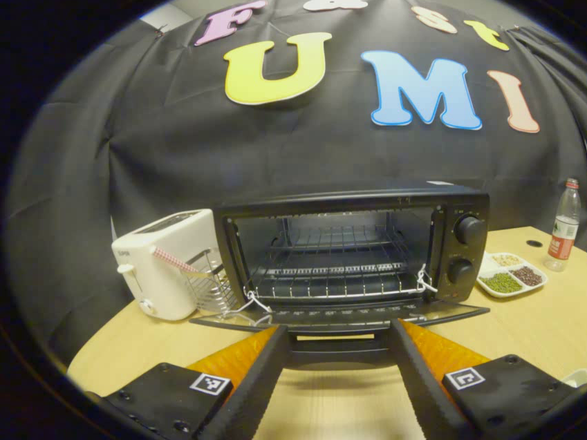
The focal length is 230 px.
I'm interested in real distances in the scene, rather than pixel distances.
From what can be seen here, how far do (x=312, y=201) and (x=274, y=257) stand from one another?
0.237m

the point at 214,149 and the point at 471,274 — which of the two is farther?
the point at 214,149

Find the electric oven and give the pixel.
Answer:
[352,252]

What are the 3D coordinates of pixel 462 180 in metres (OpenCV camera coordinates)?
(0.476, -0.138, 0.489)

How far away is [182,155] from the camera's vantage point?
607mm

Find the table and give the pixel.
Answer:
[580,314]

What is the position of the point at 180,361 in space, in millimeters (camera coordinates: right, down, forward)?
(-178, 223, 225)

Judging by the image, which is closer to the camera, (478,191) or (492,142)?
(478,191)

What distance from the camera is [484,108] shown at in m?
0.419

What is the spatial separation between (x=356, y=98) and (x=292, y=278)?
0.540 meters

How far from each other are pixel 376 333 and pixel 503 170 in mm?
727

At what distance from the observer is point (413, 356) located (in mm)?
80

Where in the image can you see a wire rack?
(212, 287)

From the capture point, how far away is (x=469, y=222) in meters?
0.192

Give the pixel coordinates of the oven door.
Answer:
(342, 316)

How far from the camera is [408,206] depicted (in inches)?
8.49

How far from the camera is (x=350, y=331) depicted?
0.450 feet

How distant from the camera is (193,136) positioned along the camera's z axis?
0.589 m

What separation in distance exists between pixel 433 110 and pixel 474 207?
47.8cm

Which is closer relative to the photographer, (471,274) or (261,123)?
(471,274)

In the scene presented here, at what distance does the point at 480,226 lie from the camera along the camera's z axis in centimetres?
18.5

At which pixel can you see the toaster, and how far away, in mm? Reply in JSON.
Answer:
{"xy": [164, 269], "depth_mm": 305}
